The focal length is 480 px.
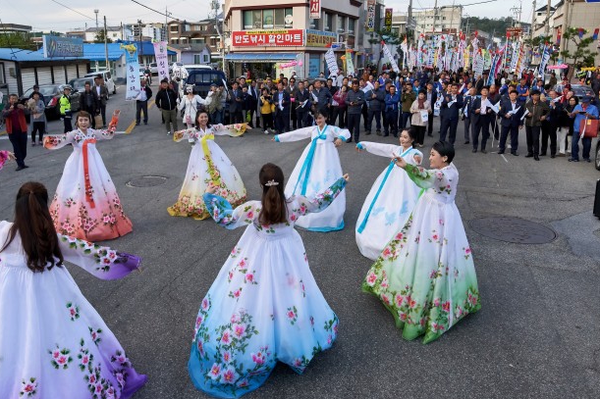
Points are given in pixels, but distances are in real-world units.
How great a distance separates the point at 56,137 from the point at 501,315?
247 inches

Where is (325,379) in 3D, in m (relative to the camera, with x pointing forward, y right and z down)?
(4.12, 0.19, 1.48)

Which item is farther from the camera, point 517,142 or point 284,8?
point 284,8

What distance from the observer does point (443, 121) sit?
13572 mm

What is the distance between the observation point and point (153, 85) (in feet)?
126

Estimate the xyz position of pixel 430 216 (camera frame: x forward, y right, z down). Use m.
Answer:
(4.69, 1.23, 0.14)

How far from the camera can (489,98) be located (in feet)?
43.5

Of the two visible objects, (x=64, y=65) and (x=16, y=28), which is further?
(x=16, y=28)

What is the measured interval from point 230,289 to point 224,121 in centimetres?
1329

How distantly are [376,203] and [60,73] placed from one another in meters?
34.6

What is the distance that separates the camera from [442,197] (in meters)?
4.64

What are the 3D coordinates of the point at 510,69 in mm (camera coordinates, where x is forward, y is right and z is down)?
(29138, 12508, -7944)

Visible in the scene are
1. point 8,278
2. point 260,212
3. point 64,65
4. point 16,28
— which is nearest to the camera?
point 8,278

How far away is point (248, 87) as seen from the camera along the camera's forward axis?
56.2 feet

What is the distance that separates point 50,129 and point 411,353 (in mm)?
17736

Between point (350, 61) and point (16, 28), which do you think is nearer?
point (350, 61)

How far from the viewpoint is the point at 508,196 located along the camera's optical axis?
9409mm

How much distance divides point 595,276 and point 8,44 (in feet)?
160

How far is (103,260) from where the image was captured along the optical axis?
11.2ft

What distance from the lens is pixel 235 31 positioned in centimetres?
3186

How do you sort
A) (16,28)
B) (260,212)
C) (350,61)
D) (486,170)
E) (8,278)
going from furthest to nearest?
(16,28), (350,61), (486,170), (260,212), (8,278)

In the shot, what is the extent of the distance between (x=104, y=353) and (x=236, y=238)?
349 cm

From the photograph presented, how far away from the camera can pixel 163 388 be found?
3.89m
